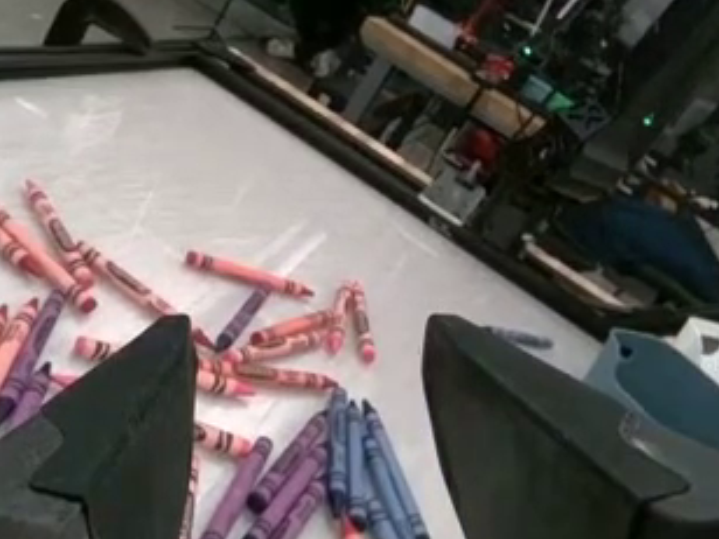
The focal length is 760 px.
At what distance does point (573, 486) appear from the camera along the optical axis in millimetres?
72

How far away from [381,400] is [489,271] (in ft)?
1.127

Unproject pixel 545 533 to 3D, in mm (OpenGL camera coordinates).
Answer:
(17, -25, -78)

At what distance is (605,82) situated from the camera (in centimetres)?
69.5

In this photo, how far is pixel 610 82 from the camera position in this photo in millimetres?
691

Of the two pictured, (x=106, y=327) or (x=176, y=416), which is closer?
(x=176, y=416)

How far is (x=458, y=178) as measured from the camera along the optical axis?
76.1cm

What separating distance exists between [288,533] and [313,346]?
0.156 metres

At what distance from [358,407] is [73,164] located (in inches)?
9.70

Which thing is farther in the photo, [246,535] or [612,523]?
[246,535]

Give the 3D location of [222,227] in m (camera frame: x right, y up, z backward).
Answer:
(-0.095, 0.029, -0.514)

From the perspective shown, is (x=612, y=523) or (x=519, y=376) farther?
(x=519, y=376)

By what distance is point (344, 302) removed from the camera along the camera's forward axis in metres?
0.489

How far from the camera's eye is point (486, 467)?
0.292 ft

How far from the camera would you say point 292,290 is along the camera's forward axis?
471 millimetres

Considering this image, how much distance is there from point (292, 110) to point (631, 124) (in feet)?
1.059

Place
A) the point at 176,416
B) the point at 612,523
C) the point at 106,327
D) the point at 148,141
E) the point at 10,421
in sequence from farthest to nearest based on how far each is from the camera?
the point at 148,141
the point at 106,327
the point at 10,421
the point at 176,416
the point at 612,523

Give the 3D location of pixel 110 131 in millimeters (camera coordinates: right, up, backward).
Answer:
(-188, 104, -546)

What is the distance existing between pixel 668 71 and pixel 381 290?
0.307 m

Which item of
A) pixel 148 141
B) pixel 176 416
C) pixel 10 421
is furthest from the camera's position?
pixel 148 141

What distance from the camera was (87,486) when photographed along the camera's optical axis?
60 mm

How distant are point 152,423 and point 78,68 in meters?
0.583

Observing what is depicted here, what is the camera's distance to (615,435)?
7.5 cm
